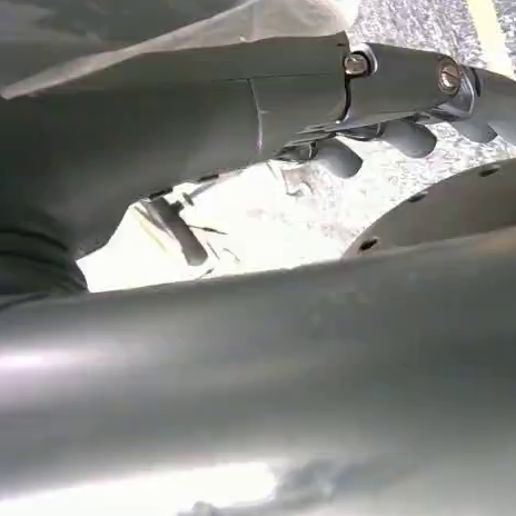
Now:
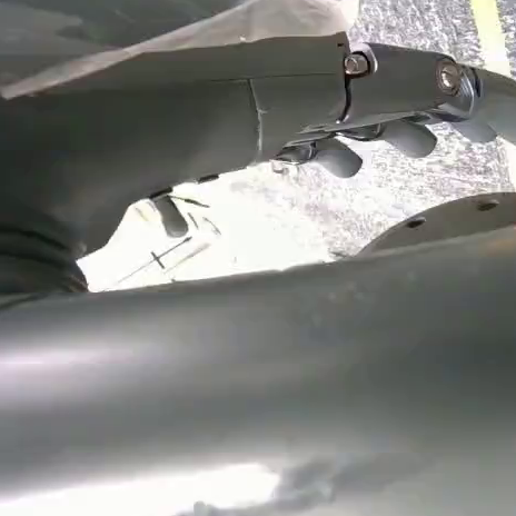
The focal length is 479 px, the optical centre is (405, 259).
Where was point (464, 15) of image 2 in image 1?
[462, 19]
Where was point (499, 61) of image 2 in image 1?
[502, 62]
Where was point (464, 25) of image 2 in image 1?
[463, 29]
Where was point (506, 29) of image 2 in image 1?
[505, 29]
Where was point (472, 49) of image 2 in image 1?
[473, 52]
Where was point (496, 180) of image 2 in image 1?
hidden
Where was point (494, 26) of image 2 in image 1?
[493, 27]
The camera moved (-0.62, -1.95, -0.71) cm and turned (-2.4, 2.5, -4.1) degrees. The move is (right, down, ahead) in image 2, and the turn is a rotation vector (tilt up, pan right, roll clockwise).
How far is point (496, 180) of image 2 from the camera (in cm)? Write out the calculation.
In image 1: hidden, so can't triangulate
Estimated depth ~ 92.4 cm
